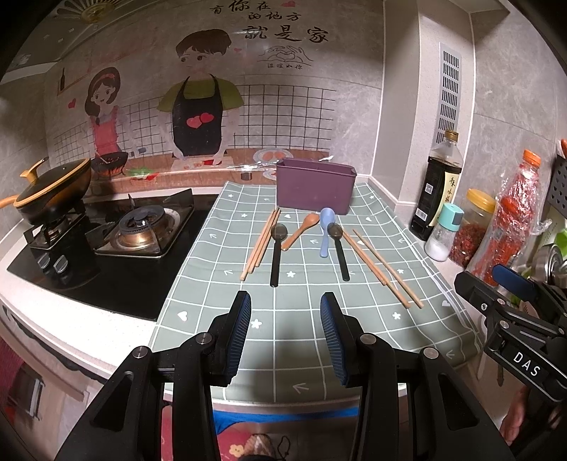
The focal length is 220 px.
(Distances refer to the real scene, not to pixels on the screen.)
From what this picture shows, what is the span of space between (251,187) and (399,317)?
1.722 ft

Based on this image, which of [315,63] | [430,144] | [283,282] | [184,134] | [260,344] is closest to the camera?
[260,344]

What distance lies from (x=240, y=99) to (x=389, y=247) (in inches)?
21.48

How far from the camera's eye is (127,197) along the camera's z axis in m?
0.599

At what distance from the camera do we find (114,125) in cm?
50.0

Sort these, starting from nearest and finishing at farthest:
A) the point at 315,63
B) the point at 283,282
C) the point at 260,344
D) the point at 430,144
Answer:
1. the point at 260,344
2. the point at 283,282
3. the point at 430,144
4. the point at 315,63

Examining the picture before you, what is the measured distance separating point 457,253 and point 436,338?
0.825ft

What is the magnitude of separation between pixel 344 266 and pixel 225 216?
285 mm

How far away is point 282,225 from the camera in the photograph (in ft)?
1.481

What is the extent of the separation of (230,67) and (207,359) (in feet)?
2.173

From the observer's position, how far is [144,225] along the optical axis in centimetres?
39.9

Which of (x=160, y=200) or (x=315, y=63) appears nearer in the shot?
(x=315, y=63)

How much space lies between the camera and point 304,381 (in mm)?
194

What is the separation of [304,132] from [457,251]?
510 millimetres

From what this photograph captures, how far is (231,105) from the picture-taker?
522mm

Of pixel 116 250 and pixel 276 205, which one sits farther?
pixel 276 205

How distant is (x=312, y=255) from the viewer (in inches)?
15.36

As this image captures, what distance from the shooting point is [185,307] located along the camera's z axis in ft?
0.880

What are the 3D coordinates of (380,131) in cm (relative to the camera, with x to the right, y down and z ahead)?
(29.1, -32.8, 55.7)

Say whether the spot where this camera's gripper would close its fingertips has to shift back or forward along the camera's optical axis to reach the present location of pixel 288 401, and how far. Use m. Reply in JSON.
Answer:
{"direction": "forward", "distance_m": 0.044}

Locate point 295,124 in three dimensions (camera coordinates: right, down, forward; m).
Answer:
(0.032, -0.330, 0.563)

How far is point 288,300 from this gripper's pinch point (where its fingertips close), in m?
0.177

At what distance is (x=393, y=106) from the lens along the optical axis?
455 millimetres

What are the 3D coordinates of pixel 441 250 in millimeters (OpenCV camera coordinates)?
(328, 23, 371)

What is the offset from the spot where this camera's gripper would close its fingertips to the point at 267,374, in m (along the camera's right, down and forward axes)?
(-0.018, 0.110, 0.071)

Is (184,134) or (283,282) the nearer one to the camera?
(283,282)

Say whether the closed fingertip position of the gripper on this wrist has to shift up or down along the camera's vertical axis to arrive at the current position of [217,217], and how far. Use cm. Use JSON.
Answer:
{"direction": "up", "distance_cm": 8.5}
